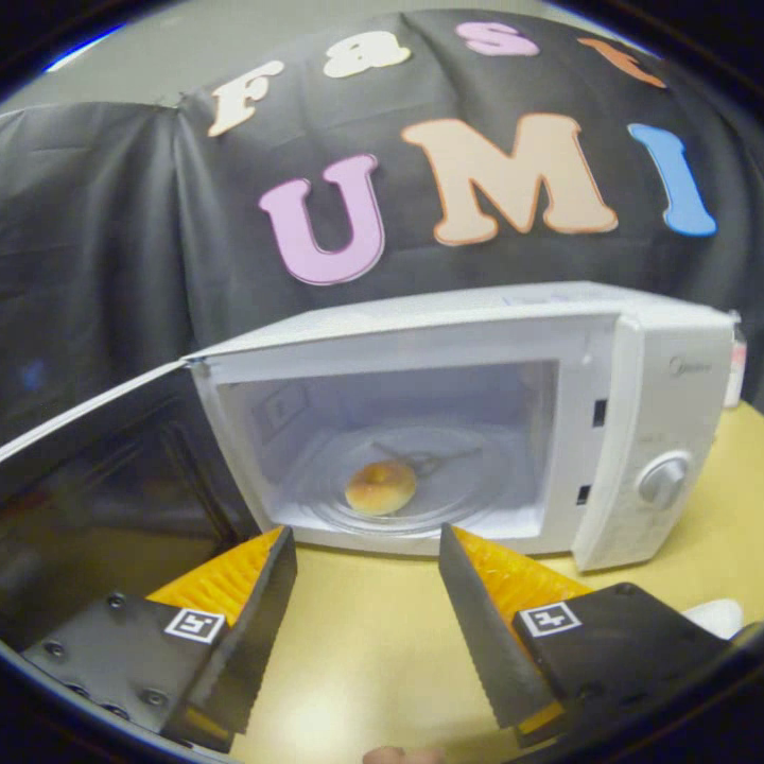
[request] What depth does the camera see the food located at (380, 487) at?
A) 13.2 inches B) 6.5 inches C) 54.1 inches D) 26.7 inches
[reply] A) 13.2 inches
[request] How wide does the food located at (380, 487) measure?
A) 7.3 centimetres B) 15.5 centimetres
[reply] A) 7.3 centimetres
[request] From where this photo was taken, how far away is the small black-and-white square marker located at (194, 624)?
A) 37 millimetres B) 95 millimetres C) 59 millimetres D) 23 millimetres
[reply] C) 59 millimetres
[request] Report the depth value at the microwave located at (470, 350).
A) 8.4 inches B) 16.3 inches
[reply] A) 8.4 inches
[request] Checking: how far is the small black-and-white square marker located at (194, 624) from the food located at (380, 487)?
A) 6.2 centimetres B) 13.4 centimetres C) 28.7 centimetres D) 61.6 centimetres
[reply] C) 28.7 centimetres
